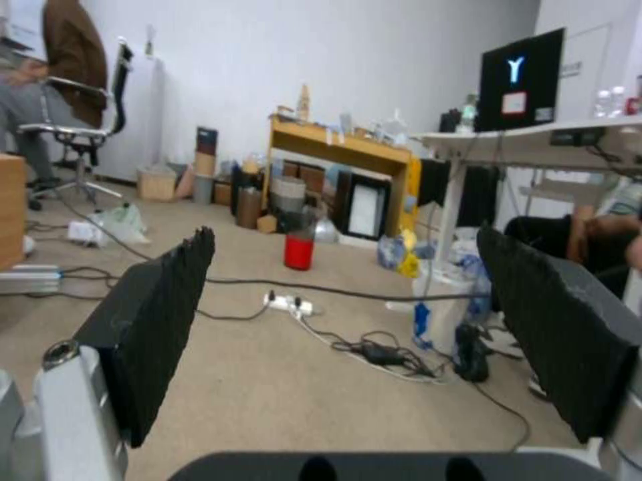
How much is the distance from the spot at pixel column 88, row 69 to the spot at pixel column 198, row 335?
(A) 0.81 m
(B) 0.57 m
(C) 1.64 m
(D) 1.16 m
(C) 1.64 m
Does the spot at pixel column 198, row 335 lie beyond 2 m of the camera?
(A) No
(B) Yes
(A) No
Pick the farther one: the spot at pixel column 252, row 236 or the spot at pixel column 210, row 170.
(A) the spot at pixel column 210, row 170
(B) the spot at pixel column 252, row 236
(A) the spot at pixel column 210, row 170
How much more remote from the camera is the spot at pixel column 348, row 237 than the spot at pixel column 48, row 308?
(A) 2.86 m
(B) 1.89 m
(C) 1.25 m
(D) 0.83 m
(B) 1.89 m
